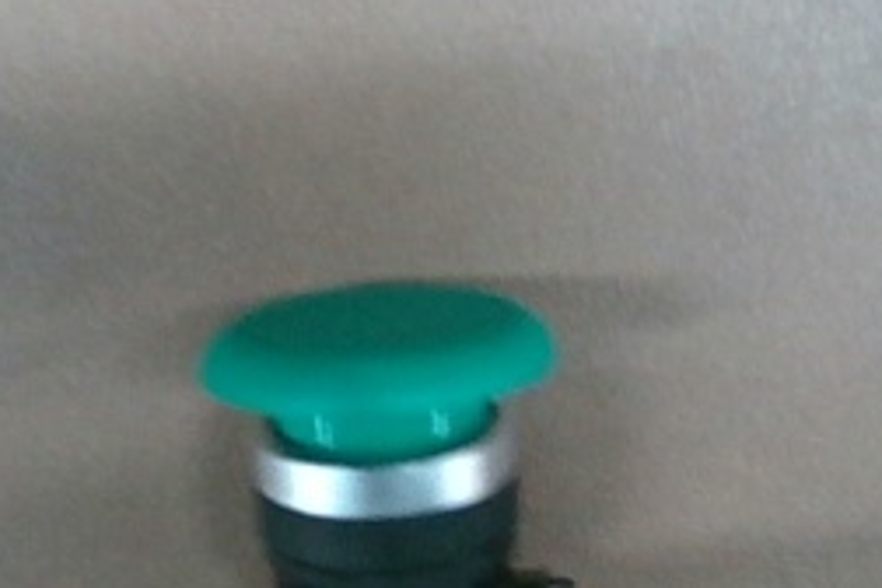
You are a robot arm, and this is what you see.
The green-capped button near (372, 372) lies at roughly 13.4 centimetres from the camera.
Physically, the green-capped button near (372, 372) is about 3.6 centimetres in length.
